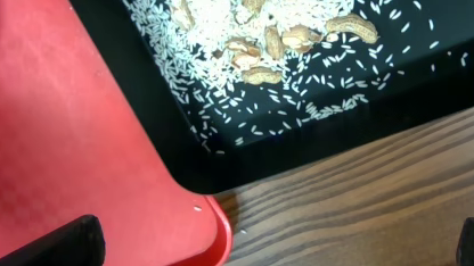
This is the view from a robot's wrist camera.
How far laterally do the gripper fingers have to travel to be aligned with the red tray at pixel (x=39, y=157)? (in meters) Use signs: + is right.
-0.194
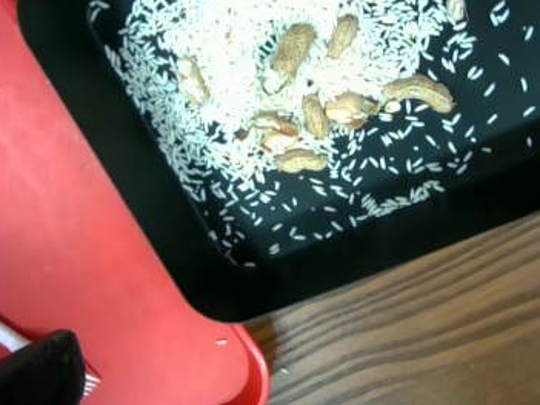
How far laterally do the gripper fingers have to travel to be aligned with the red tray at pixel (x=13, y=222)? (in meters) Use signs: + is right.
-0.179
